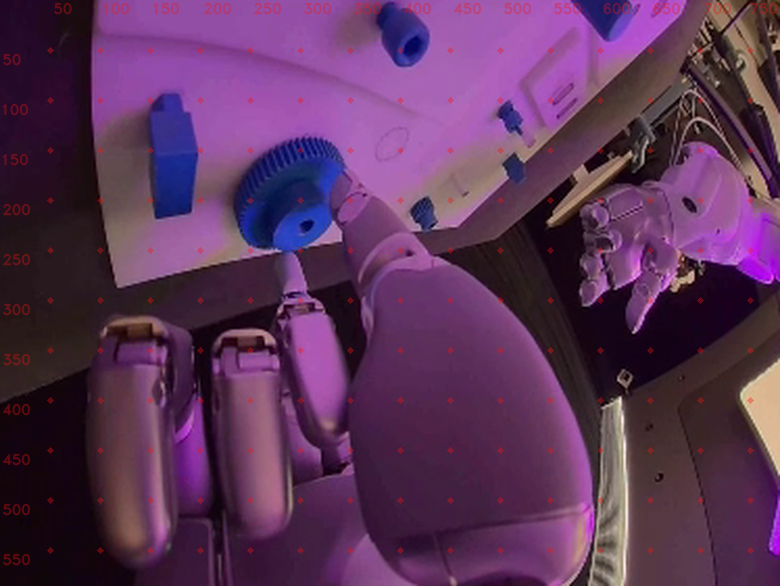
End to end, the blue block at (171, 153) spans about 1.2 inches.
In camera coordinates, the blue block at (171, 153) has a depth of 2.3 inches.
